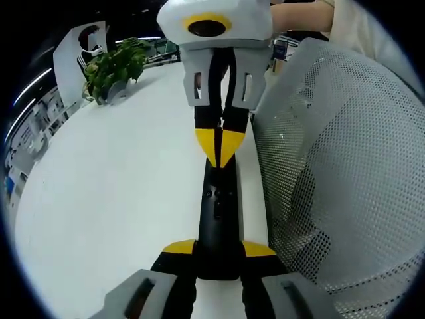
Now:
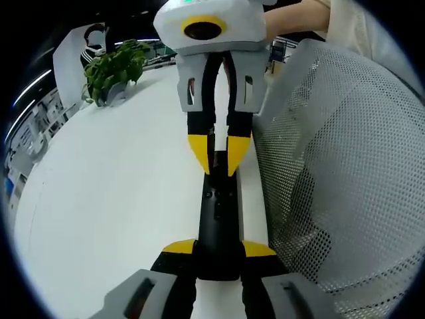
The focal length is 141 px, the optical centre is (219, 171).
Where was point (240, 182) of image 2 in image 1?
[240, 181]
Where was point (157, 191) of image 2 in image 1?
[157, 191]
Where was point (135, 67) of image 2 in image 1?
[135, 65]
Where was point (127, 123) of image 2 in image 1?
[127, 122]
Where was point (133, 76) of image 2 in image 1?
[134, 74]
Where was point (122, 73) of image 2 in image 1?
[122, 71]
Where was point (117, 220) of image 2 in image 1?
[118, 219]
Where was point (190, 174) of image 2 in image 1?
[190, 173]
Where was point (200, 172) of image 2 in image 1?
[201, 171]
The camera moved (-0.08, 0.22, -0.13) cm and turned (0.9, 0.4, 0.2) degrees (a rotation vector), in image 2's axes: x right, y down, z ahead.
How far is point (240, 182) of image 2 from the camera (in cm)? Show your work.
Match in image 1: (240, 181)
Lens distortion: small
With the camera's turn undone = (240, 181) rotated by (-0.9, -0.4, -0.2) degrees = (239, 183)
Parallax in x = 239 − 240 = -1 px, too small to triangulate
Depth ≈ 17.1 cm
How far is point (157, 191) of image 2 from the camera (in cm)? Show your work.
Match in image 1: (157, 191)
Lens distortion: too large to triangulate
Depth ≈ 16.2 cm
